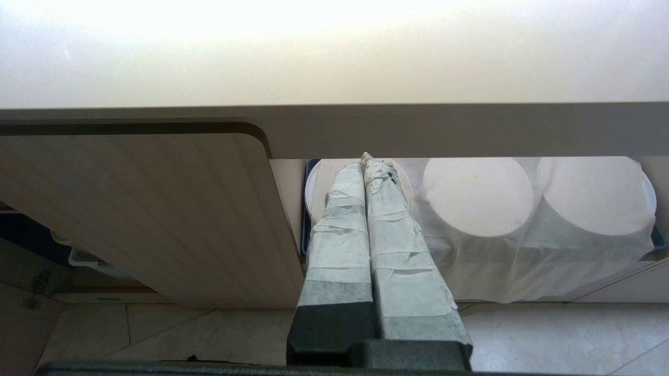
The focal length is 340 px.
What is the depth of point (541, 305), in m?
1.060
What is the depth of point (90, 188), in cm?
44.3
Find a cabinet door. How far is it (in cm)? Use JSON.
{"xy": [146, 209], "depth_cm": 49.6}
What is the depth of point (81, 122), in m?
0.351
